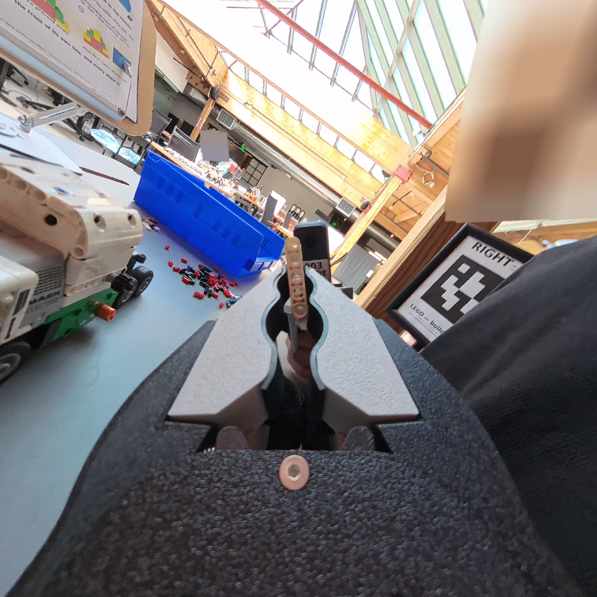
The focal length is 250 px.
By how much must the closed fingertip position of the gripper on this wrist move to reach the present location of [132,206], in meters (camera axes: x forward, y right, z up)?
(0.331, -0.320, 0.163)

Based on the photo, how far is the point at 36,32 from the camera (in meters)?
0.318

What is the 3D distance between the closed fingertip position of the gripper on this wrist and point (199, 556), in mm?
127

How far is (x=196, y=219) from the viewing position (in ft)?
1.608

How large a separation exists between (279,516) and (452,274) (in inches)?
28.76

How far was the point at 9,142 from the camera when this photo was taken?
1.217 ft

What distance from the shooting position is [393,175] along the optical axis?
476.6 cm

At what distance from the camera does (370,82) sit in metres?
4.191

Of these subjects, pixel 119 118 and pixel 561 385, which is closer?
pixel 561 385

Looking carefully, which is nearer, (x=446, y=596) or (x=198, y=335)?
(x=446, y=596)

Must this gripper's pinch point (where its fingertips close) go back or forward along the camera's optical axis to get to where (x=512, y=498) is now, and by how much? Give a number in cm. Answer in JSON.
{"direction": "back", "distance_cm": 10.3}

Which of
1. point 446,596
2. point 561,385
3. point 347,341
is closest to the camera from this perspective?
point 446,596

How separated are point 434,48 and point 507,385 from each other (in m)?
5.866

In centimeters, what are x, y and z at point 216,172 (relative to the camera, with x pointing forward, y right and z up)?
(382.2, -124.6, 191.9)

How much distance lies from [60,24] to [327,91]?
5820 mm

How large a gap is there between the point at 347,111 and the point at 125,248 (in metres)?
5.983

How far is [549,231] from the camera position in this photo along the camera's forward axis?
11.237 feet

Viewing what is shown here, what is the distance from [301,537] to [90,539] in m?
0.036

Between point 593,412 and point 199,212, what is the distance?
55.3cm

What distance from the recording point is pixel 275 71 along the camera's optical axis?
483.2cm

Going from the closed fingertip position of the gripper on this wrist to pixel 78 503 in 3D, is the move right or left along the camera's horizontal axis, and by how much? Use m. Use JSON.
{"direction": "left", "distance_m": 0.043}

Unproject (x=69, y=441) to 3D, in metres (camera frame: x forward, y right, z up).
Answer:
(0.129, -0.118, -0.074)

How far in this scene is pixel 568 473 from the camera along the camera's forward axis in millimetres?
148

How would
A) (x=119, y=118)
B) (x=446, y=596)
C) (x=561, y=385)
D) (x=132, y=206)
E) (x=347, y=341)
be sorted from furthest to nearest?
(x=132, y=206)
(x=119, y=118)
(x=561, y=385)
(x=347, y=341)
(x=446, y=596)

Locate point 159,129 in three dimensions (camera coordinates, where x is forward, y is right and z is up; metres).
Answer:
(4.322, -2.395, 2.910)

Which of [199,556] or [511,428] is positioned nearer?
[199,556]

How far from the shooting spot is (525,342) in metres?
0.225
